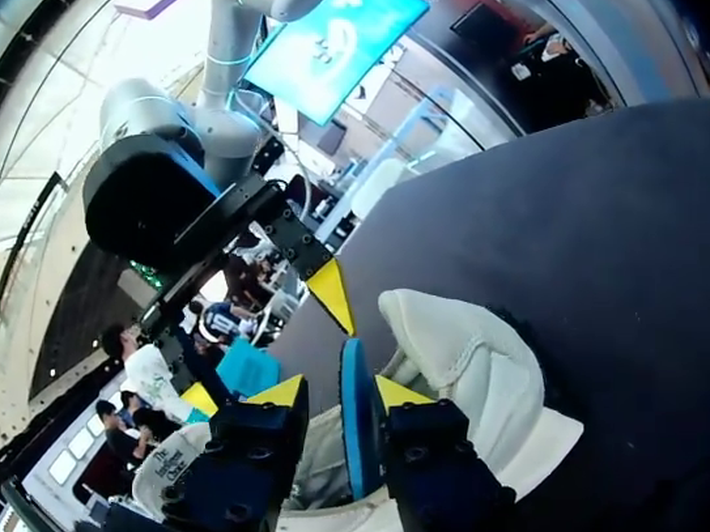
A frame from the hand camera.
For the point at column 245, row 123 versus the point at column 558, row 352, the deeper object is the point at column 245, row 123.
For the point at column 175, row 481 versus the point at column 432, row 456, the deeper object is the point at column 175, row 481.
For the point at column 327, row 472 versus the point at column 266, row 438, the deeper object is the point at column 327, row 472.
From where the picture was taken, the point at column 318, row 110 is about 1439mm away.
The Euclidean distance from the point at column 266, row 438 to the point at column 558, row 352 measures 173mm.
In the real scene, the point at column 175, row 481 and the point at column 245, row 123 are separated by 357mm, point to point.
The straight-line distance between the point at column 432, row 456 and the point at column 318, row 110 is 1700mm.
